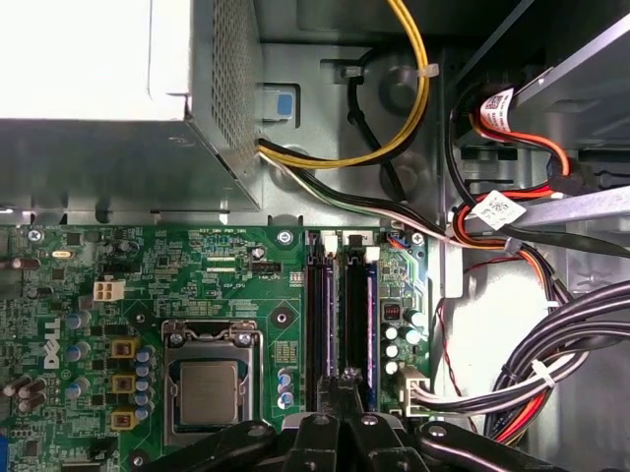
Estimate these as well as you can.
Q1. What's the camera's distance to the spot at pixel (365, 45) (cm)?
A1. 22.9 cm or so.

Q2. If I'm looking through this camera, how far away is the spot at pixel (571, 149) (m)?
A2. 0.224 m.

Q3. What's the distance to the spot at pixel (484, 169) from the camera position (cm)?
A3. Estimated at 22.4 cm.

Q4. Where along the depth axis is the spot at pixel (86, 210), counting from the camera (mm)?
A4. 214 mm.

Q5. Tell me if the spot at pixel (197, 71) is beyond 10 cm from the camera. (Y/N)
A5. N.

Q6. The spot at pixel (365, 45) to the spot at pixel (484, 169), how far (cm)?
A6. Around 10.1 cm.

